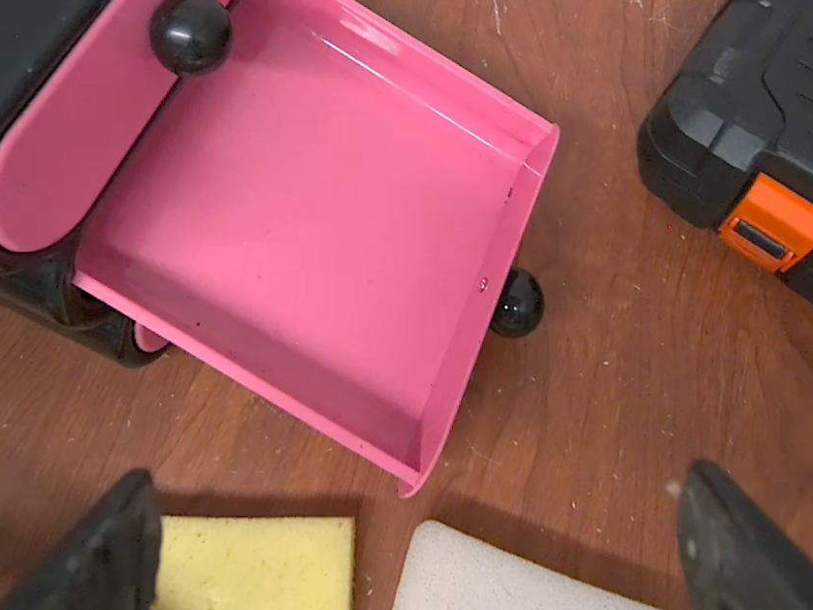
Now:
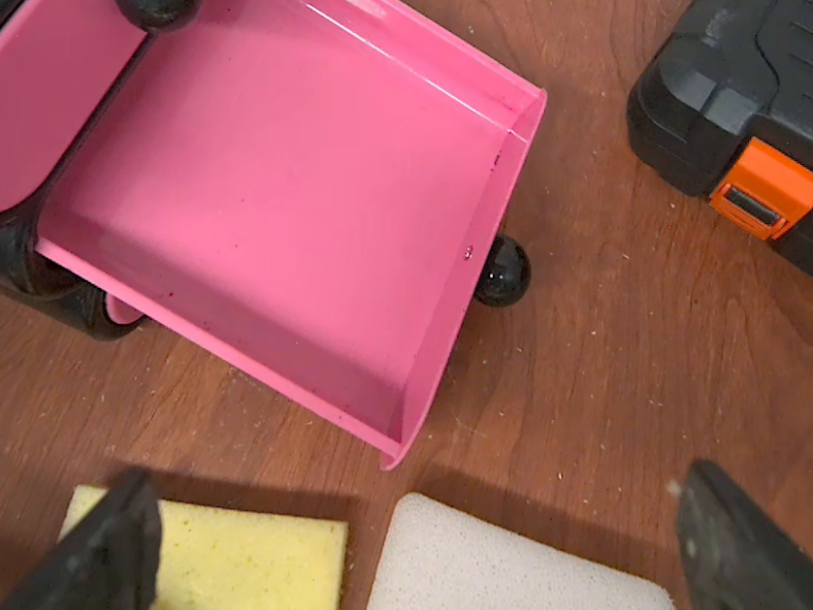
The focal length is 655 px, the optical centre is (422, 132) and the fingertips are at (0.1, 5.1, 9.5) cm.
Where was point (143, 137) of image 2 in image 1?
[170, 172]
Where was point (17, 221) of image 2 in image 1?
[58, 256]
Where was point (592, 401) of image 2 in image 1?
[605, 431]
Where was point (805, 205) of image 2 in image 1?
[812, 239]
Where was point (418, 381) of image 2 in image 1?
[435, 410]
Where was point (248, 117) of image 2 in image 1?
[272, 153]
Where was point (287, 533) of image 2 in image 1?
[298, 533]
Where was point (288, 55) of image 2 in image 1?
[309, 91]
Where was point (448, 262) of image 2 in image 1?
[464, 293]
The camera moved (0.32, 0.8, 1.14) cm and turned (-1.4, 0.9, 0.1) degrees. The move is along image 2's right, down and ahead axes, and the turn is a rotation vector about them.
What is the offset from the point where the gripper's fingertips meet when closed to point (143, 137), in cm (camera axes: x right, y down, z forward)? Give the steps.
In image 1: (170, 172)
Lens distortion: small, but non-square pixels can throw off triangulation
Estimated depth ≈ 28.3 cm
Right of the camera = (x - centre x) × depth / focal length = (143 - 422) × 28.3 / 655 = -12.1 cm
Down from the camera = (y - centre y) × depth / focal length = (137 - 132) × 28.3 / 655 = 0.2 cm
Offset = (right, down, depth) - fingertips = (-12.1, 0.2, 28.3) - (0.1, 5.1, 9.5) = (-12.2, -4.9, 18.8) cm
Between the fingers? no
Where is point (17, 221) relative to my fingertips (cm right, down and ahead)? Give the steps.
In image 1: (58, 256)
Lens distortion: small
Without the rotation = (58, 256) rotated by (1.4, -0.9, -0.1) degrees = (46, 241)
Shift in x = 46 - 17 = 29 px
Pixels from centre = 46 - 422 = -376 px
Depth = (focal length × move right - pixels from centre × move ahead) / shift = (655 × 0.32 - (-376) × 1.14) / 29 = (209.6 - (-428.64)) / 29 = 638.24 / 29 = 22.0 cm
Right of the camera ≈ -13.6 cm
Down from the camera ≈ 2.8 cm
Offset = (right, down, depth) - fingertips = (-13.6, 2.8, 22.0) - (0.1, 5.1, 9.5) = (-13.7, -2.3, 12.5) cm
Between the fingers? no
